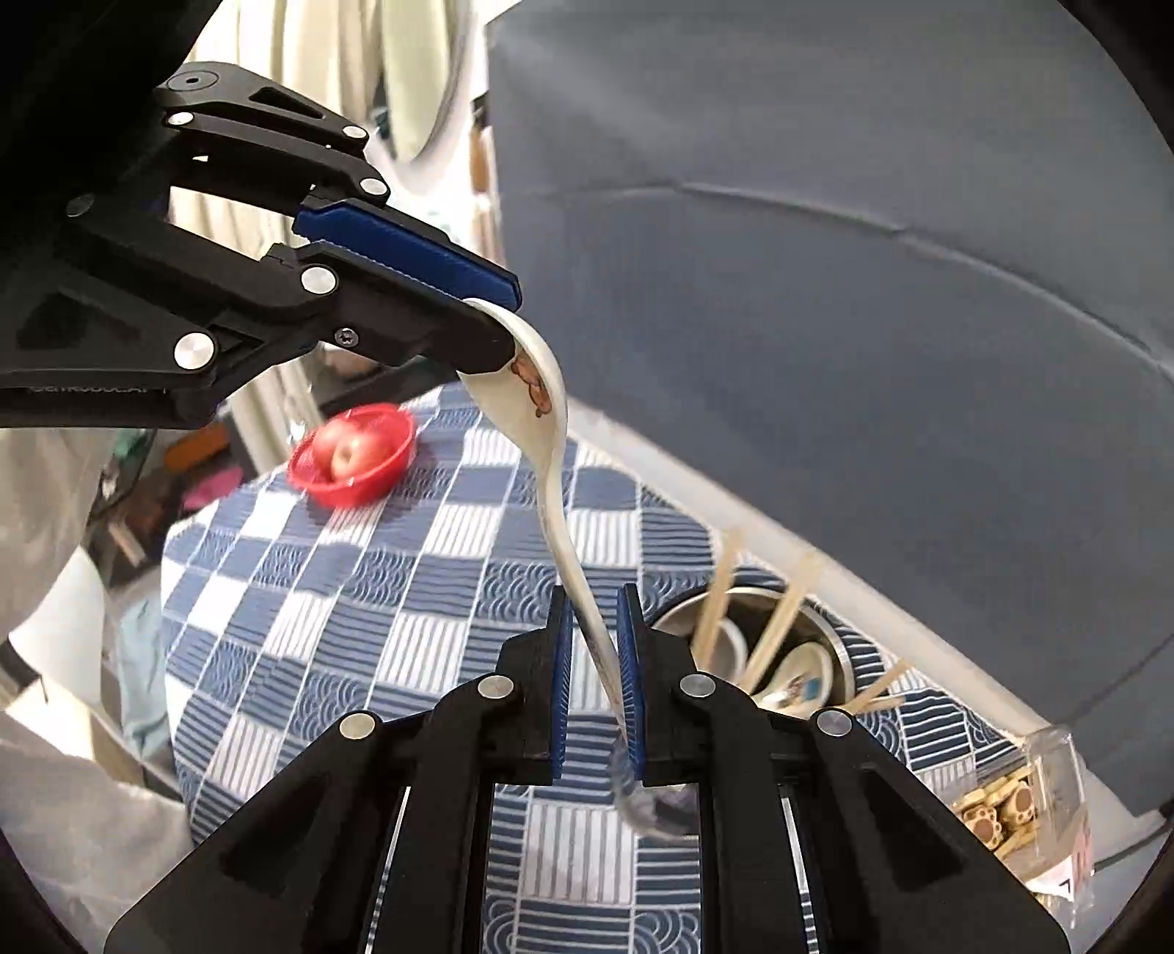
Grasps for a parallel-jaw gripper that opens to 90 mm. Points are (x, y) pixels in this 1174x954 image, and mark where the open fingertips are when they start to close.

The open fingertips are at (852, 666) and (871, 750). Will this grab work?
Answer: Yes

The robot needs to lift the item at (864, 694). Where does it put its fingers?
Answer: [[843, 682], [869, 735]]

